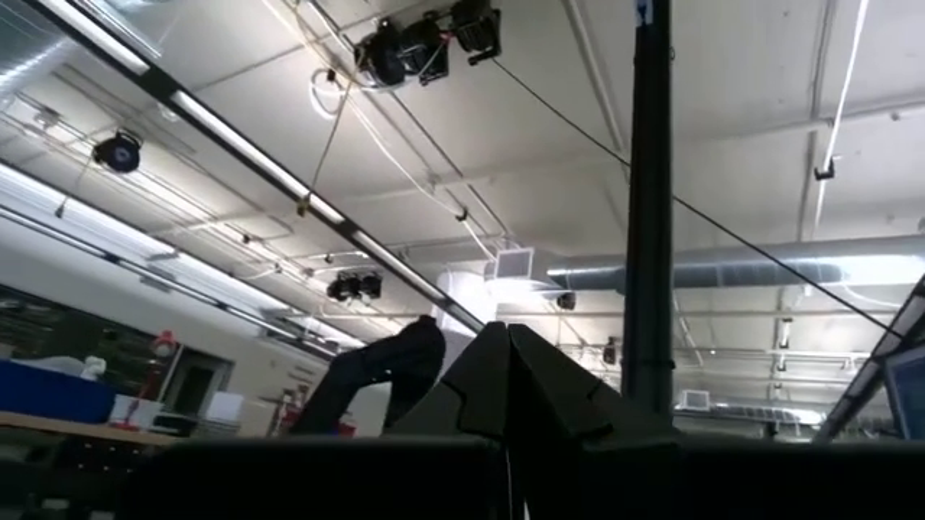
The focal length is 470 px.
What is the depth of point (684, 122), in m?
2.646
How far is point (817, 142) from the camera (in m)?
2.606
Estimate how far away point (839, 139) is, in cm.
257.5
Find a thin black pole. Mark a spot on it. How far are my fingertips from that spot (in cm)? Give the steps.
Where the fingertips would meet: at (508, 341), depth ≈ 10.9 cm
Thin black pole: at (646, 322), depth ≈ 40.6 cm
Ahead = object depth − fingertip depth = 40.6 − 10.9 = 29.7 cm
Right of the fingertips ≈ 14.9 cm
Down from the fingertips ≈ 3.4 cm
Straight-line distance = √(ahead² + right² + down²) = √(29.7² + 14.9² + 3.4²) = 33.4 cm
